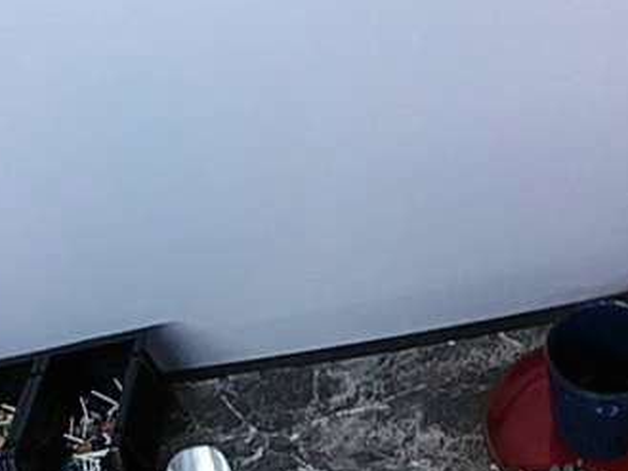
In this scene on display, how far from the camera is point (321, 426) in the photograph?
0.553 m

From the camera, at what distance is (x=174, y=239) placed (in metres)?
0.582

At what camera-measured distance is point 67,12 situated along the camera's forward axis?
1.515ft

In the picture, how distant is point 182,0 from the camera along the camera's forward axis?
17.94 inches

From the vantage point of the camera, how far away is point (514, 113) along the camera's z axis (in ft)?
1.612

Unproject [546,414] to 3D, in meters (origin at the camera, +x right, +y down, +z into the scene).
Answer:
(0.185, 0.138, 0.479)

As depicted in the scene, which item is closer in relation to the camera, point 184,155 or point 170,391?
point 184,155

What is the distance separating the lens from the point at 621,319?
1.436 feet

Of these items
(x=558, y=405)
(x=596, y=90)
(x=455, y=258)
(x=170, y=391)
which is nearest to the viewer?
(x=558, y=405)

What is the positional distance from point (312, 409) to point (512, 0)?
38.0 centimetres

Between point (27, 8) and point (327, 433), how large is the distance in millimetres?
432

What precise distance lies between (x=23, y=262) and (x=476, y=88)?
457 millimetres

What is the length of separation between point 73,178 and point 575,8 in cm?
43.6

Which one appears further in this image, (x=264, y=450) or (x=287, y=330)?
(x=287, y=330)

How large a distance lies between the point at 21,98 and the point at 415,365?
1.367ft

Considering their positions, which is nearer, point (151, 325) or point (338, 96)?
point (338, 96)

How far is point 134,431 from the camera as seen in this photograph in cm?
53.6

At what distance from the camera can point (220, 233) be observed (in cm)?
57.5

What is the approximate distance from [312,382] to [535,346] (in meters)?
0.208

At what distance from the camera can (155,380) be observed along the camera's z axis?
1.960 feet

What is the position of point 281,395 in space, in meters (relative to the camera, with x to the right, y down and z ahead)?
(-0.029, 0.149, 0.597)

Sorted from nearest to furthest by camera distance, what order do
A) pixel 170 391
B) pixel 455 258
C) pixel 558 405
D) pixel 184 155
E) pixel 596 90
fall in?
pixel 558 405 < pixel 596 90 < pixel 184 155 < pixel 455 258 < pixel 170 391

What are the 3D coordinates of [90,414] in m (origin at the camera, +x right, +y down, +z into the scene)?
(-0.222, 0.179, 0.609)
